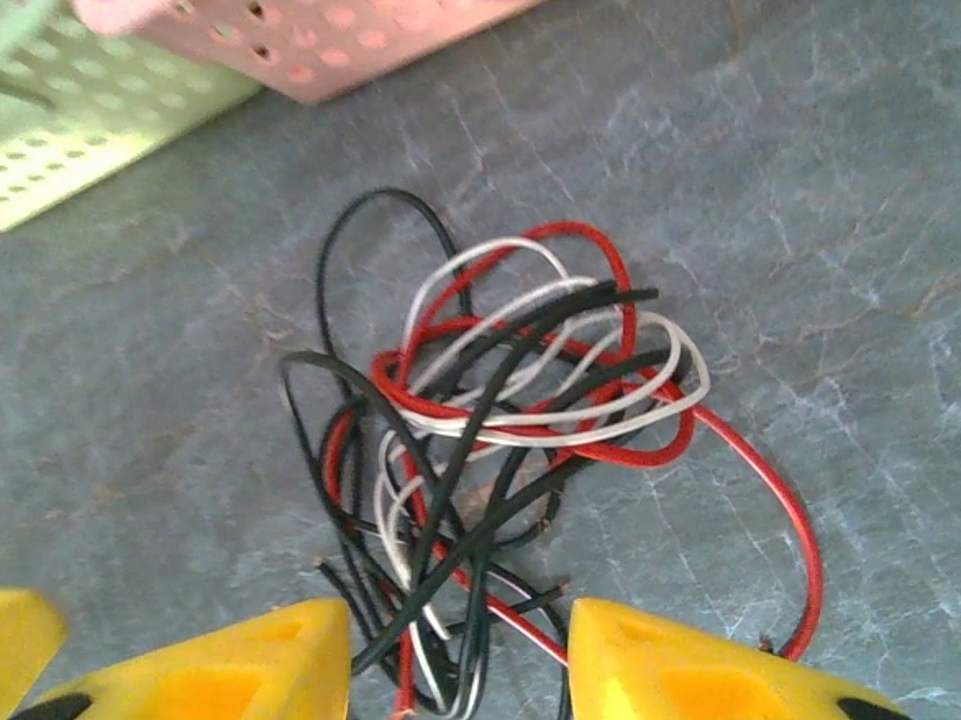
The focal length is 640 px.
- If the pink basket seen at (312, 50) stays put, which way does the green plastic basket seen at (43, 105) go to reach it, right or left?
- Right.
- Would going 97 mm forward leave the gripper's fingertips short of the green plastic basket seen at (43, 105)? Return a boolean.
- True
